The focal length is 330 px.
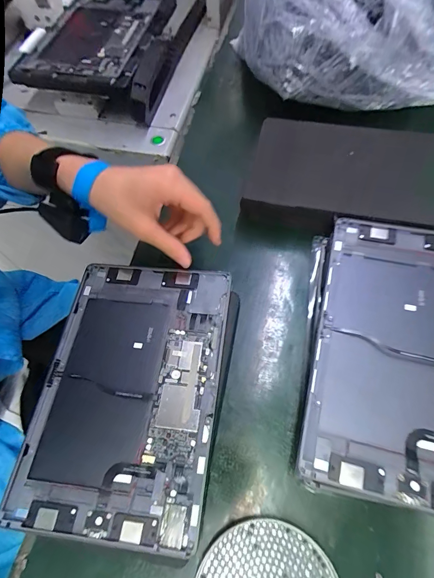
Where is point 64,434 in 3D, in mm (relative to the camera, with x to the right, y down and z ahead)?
(-141, 136, 300)

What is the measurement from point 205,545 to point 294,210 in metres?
0.344

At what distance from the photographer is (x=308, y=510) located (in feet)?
0.891

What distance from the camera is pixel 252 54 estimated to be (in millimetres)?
484

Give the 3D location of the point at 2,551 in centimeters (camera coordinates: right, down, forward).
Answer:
(-25.4, 31.2, 37.9)

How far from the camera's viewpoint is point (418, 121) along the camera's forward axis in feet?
1.419

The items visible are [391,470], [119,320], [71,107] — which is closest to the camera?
[391,470]

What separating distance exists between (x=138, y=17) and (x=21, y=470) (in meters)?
0.706

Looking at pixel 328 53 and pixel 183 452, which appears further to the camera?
pixel 328 53

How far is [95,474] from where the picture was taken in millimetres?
279

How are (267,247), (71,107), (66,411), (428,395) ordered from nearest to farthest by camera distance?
(428,395)
(66,411)
(267,247)
(71,107)

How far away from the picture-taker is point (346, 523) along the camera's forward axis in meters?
0.263

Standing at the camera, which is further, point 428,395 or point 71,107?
point 71,107

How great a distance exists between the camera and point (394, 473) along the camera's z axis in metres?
0.234

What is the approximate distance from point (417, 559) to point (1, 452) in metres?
0.451

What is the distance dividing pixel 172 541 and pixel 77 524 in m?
0.080

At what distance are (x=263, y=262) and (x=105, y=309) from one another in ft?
0.626

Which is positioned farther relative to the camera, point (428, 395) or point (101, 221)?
point (101, 221)

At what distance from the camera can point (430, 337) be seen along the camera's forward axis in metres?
0.283

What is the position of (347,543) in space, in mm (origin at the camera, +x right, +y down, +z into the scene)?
(109, 213, 257)

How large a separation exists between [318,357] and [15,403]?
0.398 meters

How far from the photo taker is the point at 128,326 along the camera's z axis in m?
0.346

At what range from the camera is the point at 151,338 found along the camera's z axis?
335 mm
